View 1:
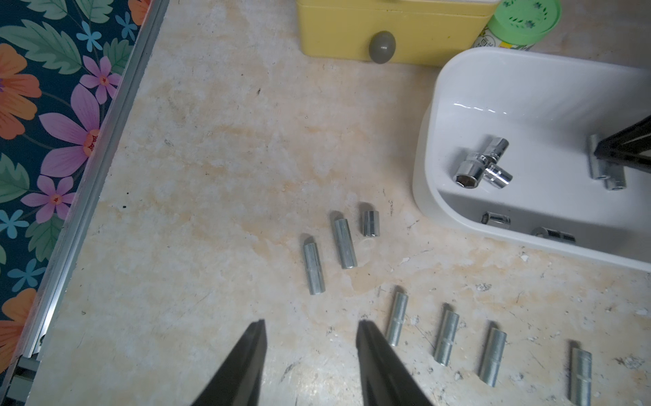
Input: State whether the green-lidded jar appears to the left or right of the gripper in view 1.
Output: right
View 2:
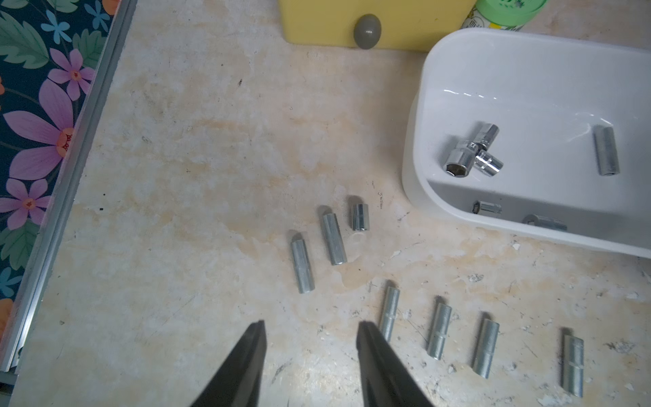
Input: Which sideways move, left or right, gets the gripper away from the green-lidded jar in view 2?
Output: left
